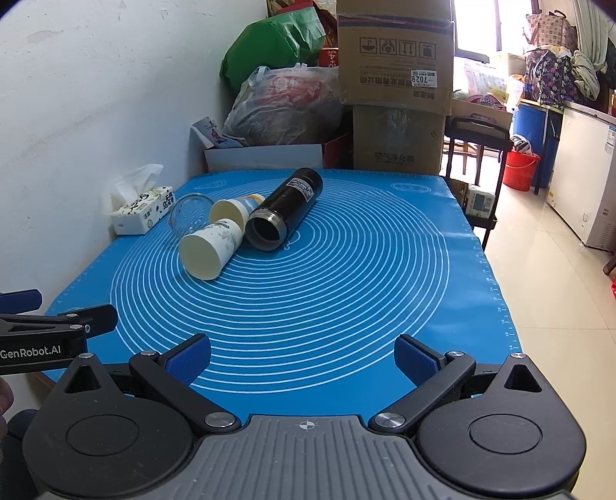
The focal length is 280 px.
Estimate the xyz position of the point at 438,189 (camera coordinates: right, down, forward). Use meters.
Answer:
(0.307, -0.188, 0.601)

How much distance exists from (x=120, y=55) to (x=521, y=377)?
78.1 cm

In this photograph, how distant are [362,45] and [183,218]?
53.4 centimetres

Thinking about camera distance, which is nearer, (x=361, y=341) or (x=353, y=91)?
(x=361, y=341)

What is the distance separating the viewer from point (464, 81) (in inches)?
24.58

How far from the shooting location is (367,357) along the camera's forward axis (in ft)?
0.89

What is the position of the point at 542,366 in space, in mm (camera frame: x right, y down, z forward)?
(777, 316, 667)

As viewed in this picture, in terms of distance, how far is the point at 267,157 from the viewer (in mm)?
744

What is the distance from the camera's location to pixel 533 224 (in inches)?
54.28

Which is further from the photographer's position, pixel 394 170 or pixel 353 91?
pixel 394 170

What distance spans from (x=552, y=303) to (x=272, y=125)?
1.26 meters

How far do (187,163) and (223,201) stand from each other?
45.7 centimetres

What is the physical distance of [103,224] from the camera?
49.6 cm

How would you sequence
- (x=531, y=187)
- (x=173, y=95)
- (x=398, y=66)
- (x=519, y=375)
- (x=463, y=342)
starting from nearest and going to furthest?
(x=519, y=375), (x=463, y=342), (x=398, y=66), (x=173, y=95), (x=531, y=187)

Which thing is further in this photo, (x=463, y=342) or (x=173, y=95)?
(x=173, y=95)

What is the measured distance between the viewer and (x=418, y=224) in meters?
0.47

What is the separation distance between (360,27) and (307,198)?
43.5 centimetres

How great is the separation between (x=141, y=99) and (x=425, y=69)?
66.0 centimetres

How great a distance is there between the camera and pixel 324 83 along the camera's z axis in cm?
70.5

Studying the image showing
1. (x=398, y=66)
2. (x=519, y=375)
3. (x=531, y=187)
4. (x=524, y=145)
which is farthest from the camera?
(x=531, y=187)

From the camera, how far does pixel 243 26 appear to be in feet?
2.81

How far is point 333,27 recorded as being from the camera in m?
0.94

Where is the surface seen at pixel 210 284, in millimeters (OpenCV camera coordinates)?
(-131, 19, 380)
